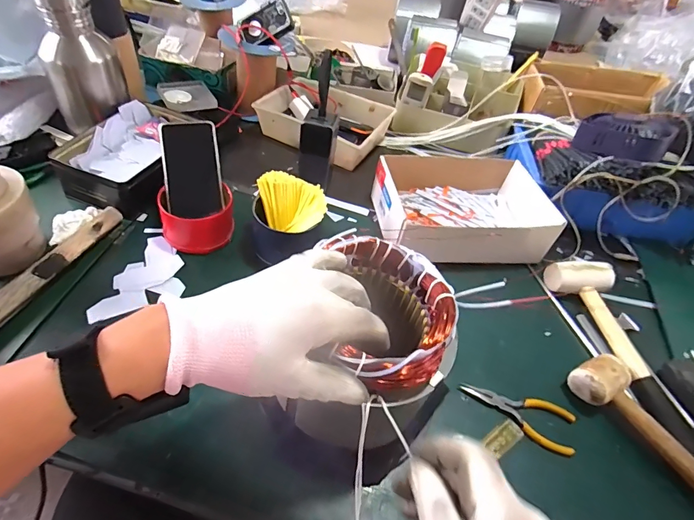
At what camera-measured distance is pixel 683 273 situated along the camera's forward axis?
2.265ft

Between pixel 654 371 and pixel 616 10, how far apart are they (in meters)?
1.341

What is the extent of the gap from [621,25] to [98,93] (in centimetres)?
156.3

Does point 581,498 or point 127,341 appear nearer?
point 127,341

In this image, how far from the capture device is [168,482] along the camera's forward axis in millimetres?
361

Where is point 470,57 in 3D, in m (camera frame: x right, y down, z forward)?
(0.257, -0.431, 0.860)

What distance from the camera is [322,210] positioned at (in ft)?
1.749

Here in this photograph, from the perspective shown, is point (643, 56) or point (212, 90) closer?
point (212, 90)

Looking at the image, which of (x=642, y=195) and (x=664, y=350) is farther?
(x=642, y=195)

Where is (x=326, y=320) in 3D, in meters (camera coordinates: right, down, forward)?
(-0.015, 0.041, 0.264)

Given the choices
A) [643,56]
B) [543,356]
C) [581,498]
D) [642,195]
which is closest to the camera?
[581,498]

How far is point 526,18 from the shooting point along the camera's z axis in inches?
43.16

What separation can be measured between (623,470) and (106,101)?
904 mm

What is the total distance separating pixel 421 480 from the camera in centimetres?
25.6

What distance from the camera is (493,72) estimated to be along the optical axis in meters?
0.801

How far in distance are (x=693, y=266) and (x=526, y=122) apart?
0.360m

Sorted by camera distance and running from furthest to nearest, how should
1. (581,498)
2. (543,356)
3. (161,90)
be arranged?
(161,90) → (543,356) → (581,498)

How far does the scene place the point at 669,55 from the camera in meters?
1.135

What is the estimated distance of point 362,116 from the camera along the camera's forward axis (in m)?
0.822

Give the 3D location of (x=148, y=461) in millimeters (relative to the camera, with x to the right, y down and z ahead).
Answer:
(-195, 197, 363)

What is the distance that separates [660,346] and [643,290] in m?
0.107

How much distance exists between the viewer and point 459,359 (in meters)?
0.512

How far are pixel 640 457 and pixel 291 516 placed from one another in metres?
0.381
